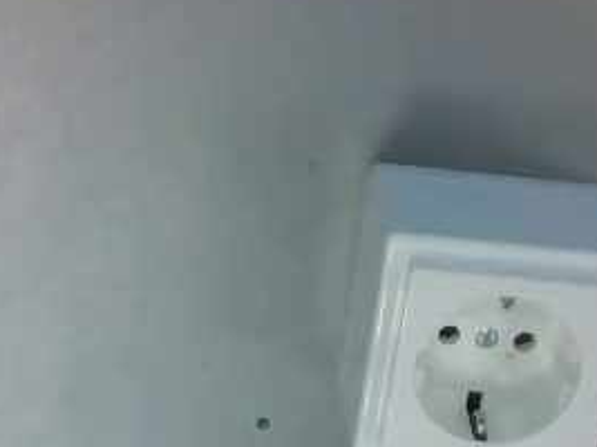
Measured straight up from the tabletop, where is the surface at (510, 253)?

4.4 cm

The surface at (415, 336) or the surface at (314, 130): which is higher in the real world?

the surface at (415, 336)

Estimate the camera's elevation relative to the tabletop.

33.4 cm

